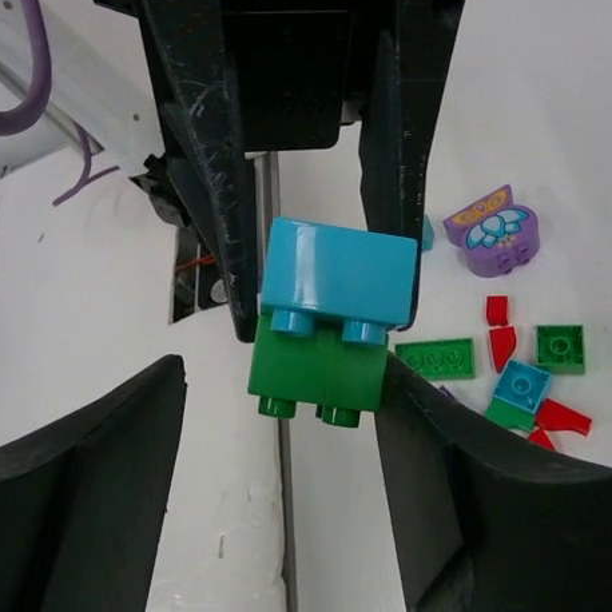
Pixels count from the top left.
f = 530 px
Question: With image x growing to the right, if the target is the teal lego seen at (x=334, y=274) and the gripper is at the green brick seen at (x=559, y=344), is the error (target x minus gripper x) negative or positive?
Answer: Negative.

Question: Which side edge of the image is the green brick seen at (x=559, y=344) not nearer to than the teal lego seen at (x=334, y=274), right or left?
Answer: Left.

